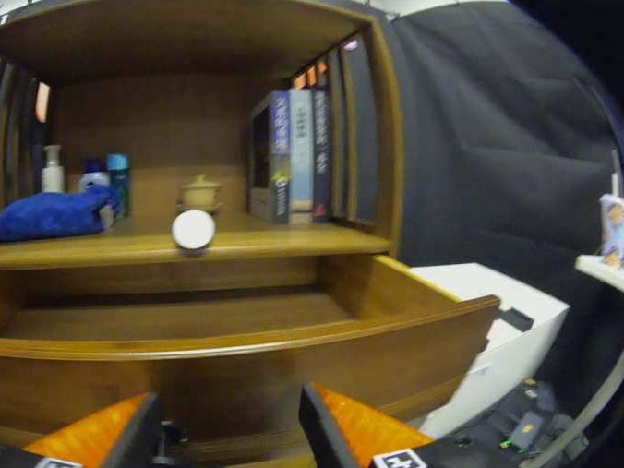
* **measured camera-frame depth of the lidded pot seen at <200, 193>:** 57.8cm
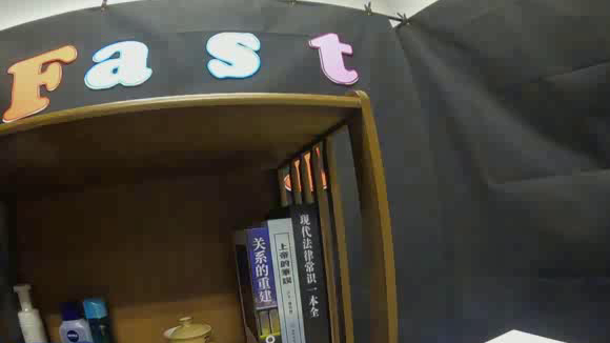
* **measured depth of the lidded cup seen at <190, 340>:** 53.0cm
